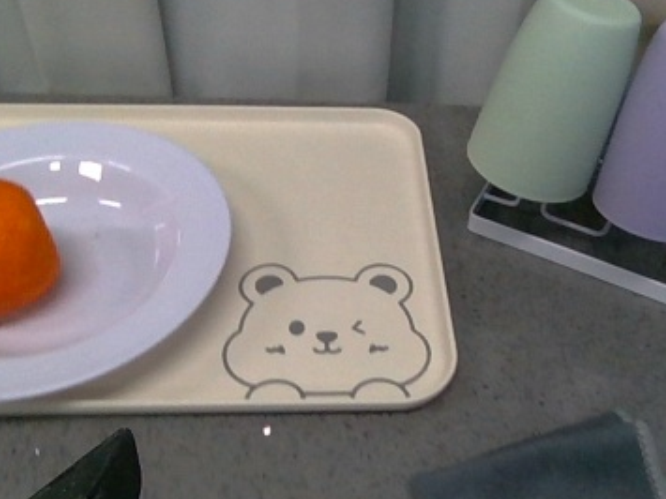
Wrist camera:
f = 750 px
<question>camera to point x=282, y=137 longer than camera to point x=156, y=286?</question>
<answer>yes</answer>
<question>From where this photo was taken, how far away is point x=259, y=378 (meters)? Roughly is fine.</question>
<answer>about 0.41 metres</answer>
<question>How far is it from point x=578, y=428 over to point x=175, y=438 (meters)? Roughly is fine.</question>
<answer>about 0.20 metres</answer>
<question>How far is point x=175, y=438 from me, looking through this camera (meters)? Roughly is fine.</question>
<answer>about 0.38 metres</answer>
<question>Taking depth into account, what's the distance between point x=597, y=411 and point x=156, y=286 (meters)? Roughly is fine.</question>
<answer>about 0.26 metres</answer>
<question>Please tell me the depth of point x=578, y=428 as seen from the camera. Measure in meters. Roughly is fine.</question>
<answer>about 0.36 metres</answer>
